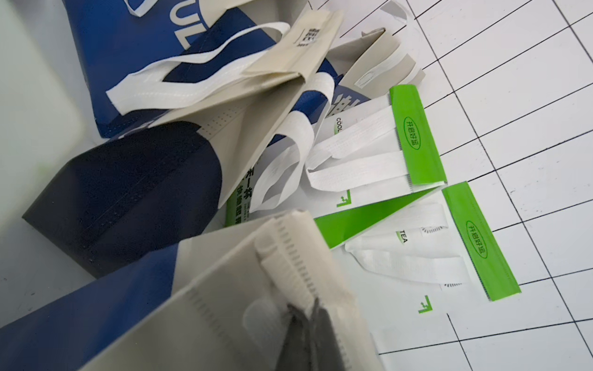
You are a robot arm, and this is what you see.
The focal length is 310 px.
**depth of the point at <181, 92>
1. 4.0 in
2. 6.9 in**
2. 6.9 in

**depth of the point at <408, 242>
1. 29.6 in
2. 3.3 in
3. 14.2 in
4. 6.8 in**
3. 14.2 in

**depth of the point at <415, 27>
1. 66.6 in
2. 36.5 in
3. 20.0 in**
3. 20.0 in

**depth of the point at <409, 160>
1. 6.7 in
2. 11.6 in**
2. 11.6 in

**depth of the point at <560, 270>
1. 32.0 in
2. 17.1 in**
2. 17.1 in

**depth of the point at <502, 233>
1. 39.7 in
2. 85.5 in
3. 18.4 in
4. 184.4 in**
3. 18.4 in

